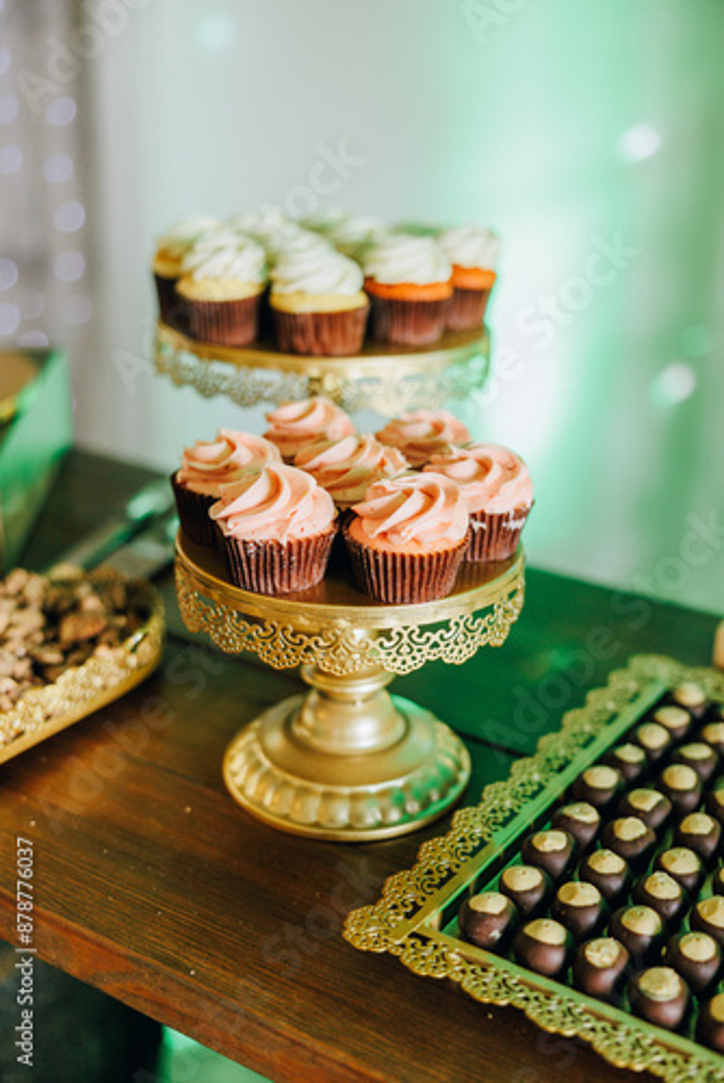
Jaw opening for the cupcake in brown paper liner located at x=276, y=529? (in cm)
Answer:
I'd estimate 7.0 cm.
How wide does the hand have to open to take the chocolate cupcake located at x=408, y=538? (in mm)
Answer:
Probably around 66 mm.
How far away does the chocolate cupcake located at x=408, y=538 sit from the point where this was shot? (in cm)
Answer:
Depth: 88.9 cm.
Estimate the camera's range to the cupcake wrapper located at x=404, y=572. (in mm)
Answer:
Somewhere near 895 mm.
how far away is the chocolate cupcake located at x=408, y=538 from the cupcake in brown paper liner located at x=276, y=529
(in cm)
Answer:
roughly 7.2 cm
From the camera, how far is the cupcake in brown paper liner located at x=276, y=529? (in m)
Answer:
It's 0.896 m away.
